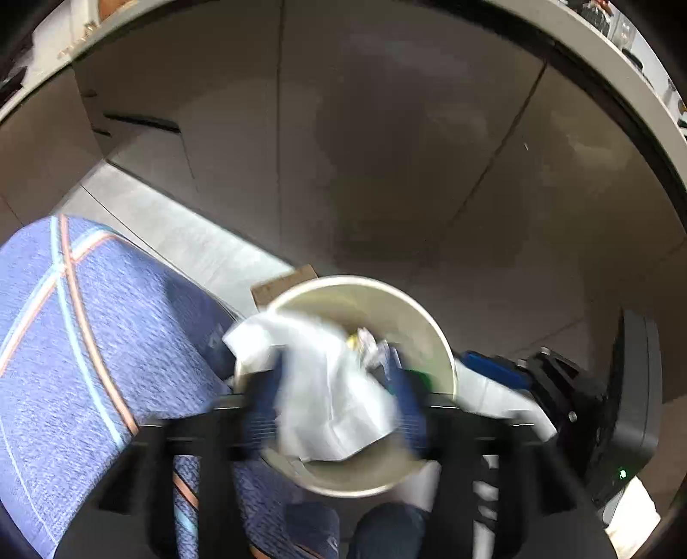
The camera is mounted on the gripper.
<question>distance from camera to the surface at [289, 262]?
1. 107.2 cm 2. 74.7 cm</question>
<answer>2. 74.7 cm</answer>
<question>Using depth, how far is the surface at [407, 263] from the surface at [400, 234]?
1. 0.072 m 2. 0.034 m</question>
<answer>1. 0.072 m</answer>
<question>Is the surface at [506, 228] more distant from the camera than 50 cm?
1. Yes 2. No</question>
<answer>2. No</answer>
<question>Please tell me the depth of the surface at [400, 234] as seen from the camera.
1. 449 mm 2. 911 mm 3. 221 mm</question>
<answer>1. 449 mm</answer>
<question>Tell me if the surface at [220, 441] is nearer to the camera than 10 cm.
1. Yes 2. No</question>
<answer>1. Yes</answer>
